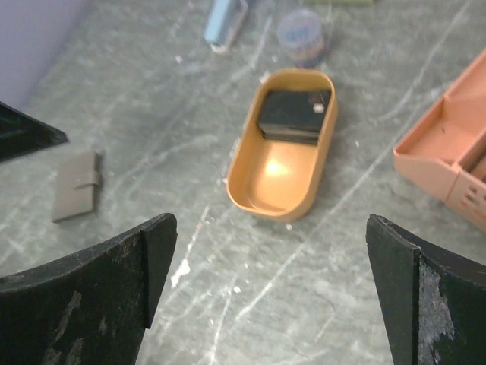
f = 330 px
Query: Project the fingertip-to-orange tray seen at 276,166 vector onto the approach axis: how long is it? Give it in inches.
Result: 8.1 inches
